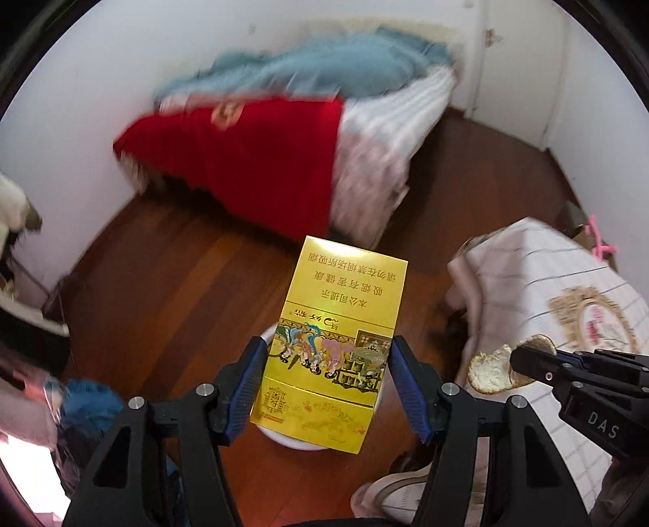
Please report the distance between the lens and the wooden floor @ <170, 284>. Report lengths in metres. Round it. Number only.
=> 0.85
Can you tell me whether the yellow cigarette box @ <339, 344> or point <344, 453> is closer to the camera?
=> yellow cigarette box @ <339, 344>
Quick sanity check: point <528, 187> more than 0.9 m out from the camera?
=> yes
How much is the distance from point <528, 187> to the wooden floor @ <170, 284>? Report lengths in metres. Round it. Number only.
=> 2.03
